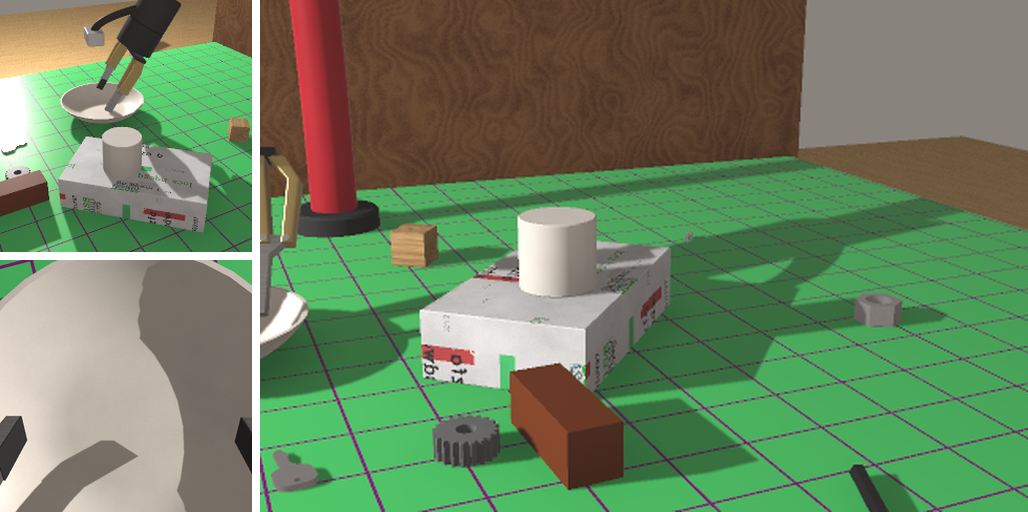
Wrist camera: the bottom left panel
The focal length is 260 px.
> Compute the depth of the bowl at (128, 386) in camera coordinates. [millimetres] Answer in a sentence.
I'd estimate 144mm.
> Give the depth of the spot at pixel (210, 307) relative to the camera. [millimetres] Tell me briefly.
Close to 131mm.
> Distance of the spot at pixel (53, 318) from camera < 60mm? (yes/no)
no
